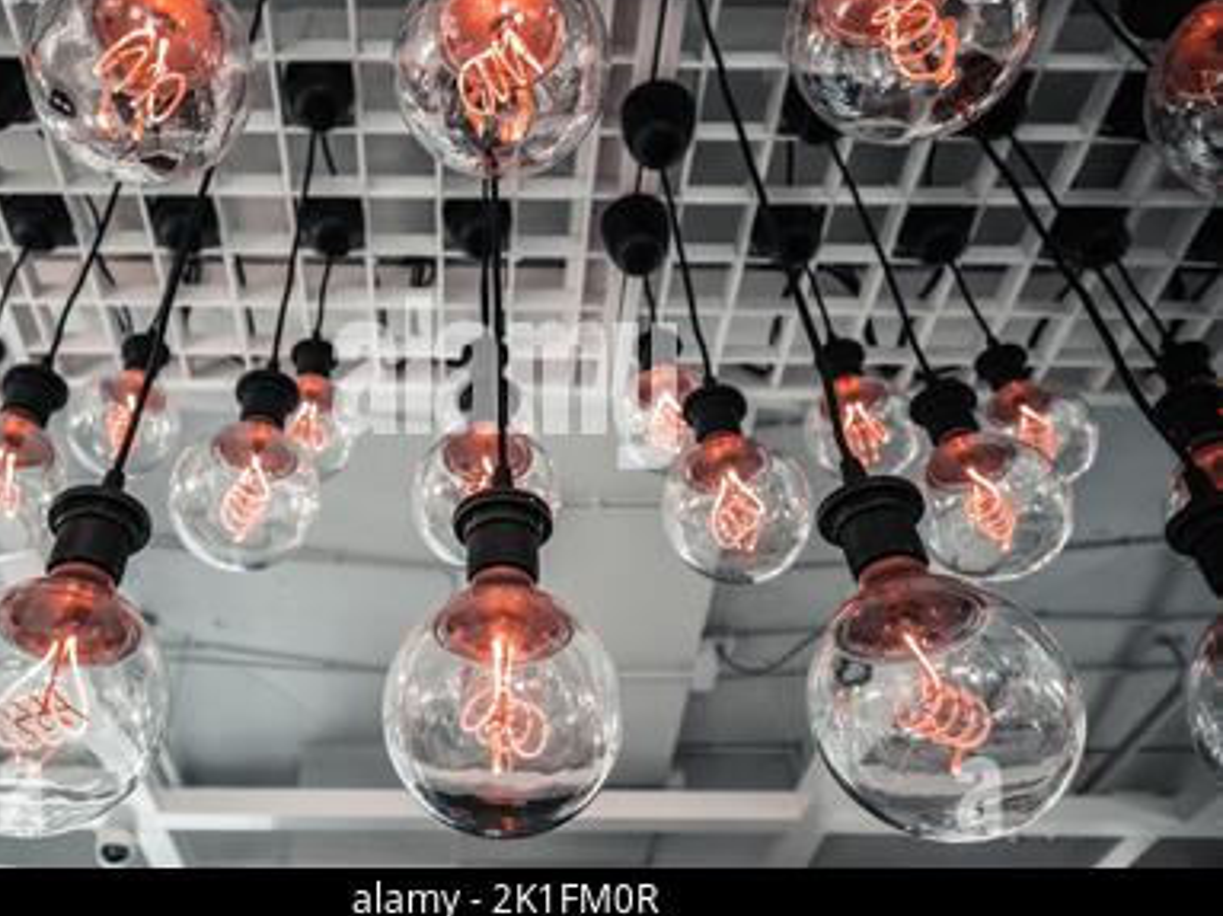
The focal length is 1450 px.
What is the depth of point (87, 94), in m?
0.753
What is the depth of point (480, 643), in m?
0.734
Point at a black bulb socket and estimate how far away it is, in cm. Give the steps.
Location: (97, 528)
Edges: (52, 528), (148, 528)
Size in pixels = 148 − 52 = 96 px
Real size ≈ 5.0 cm
Depth = focal length × real size / size in pixels = 1450 × 5.0 / 96 = 75.5 cm
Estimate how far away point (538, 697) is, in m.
0.719
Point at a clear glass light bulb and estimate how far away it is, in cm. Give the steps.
Location: (943, 706)
Edges: (841, 608), (1045, 809)
Size in pixels = √((1045 − 841)² + (809 − 608)²) = 286 px
Real size ≈ 14.2 cm
Depth = focal length × real size / size in pixels = 1450 × 14.2 / 286 = 72.0 cm
